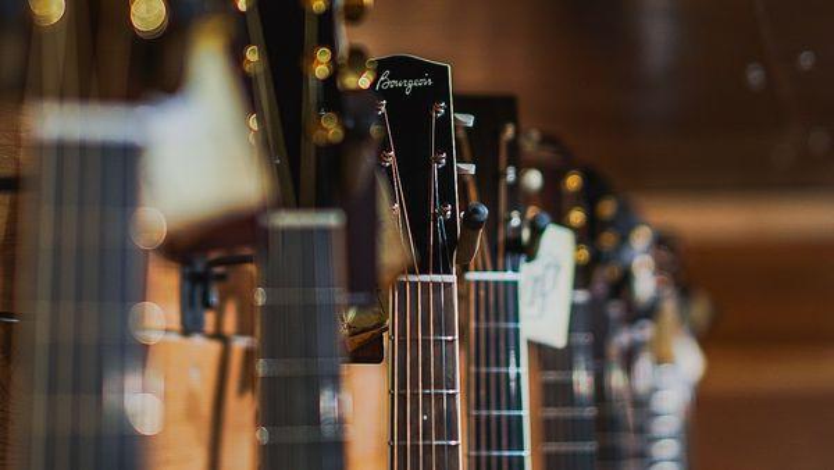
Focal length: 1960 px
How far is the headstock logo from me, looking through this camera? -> 1.32 m
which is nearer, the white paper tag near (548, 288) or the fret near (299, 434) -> the fret
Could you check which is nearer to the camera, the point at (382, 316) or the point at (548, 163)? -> the point at (382, 316)
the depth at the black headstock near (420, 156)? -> 1.31 m
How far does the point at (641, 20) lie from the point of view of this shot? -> 1.78 m
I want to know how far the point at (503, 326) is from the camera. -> 1.42 m
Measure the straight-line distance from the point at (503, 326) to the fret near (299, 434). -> 0.30 m
